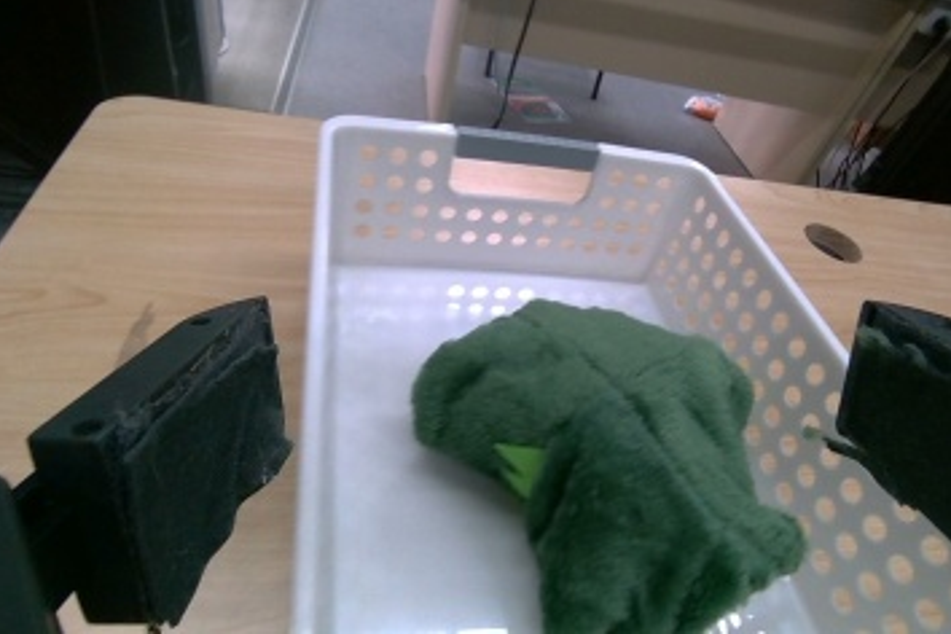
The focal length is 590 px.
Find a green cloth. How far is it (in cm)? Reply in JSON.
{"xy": [581, 385], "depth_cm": 21.2}
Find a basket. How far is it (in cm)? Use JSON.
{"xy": [439, 253], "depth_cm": 33.2}
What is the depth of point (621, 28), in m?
1.443
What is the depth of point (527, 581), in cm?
22.5
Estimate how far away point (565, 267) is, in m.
0.356
